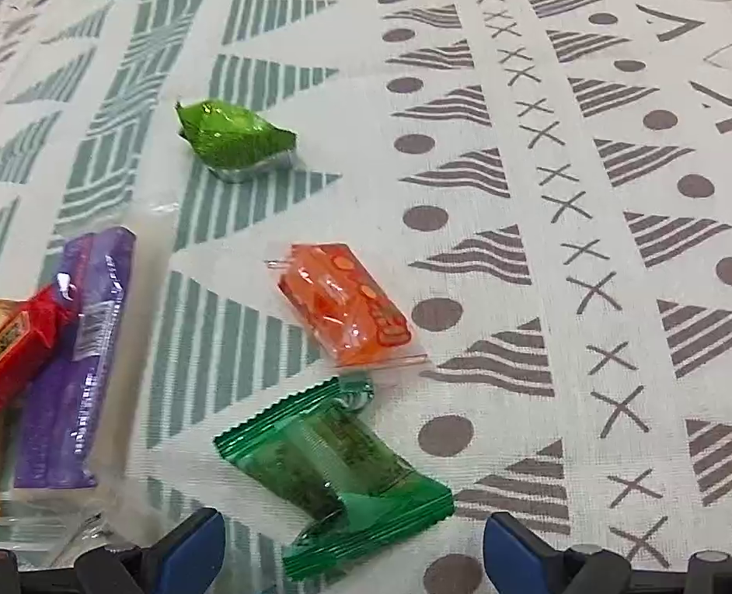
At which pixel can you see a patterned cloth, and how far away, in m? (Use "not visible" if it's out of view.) <687, 141>, 0.24 metres
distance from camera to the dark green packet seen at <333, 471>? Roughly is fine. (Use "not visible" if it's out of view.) Somewhere near 0.16 metres.
